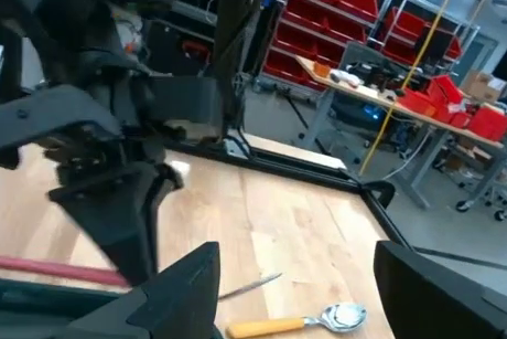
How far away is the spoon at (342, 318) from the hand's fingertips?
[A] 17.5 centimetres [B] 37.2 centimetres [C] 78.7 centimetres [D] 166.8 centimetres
B
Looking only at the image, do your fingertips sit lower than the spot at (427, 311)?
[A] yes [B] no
B
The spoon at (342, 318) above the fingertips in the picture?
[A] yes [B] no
B
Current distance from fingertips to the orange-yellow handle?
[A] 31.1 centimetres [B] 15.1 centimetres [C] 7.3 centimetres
A
